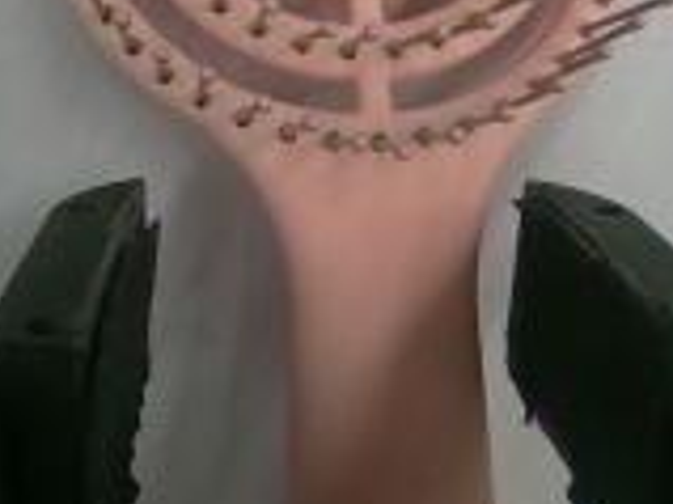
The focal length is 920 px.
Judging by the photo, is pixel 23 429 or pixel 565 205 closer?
pixel 23 429

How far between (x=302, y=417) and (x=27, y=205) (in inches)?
2.01

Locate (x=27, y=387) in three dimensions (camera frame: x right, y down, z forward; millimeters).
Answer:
(-23, 10, 68)

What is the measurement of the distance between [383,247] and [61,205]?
32 millimetres

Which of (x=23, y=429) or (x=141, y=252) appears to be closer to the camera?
(x=23, y=429)

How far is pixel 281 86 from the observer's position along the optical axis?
0.282 ft

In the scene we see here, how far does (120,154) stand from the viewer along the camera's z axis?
117 millimetres

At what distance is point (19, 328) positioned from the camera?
0.070 metres

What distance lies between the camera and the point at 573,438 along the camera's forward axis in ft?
0.286

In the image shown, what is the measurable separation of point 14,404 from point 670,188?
92mm

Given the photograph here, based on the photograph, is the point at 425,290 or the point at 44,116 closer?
the point at 425,290

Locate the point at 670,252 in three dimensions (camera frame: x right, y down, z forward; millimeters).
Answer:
(30, 0, 86)

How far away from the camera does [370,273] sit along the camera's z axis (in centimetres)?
8.6

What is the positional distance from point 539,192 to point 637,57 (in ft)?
0.131

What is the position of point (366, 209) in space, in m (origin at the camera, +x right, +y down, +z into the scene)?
(0.003, -0.004, 0.086)

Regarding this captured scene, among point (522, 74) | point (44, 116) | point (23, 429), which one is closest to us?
point (23, 429)

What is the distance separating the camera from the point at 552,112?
124mm

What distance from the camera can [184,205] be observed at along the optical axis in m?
0.118

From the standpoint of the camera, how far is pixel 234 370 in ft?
0.396

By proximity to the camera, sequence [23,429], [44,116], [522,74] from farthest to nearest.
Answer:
1. [44,116]
2. [522,74]
3. [23,429]

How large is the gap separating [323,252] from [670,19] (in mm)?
68

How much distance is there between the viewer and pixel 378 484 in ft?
0.283
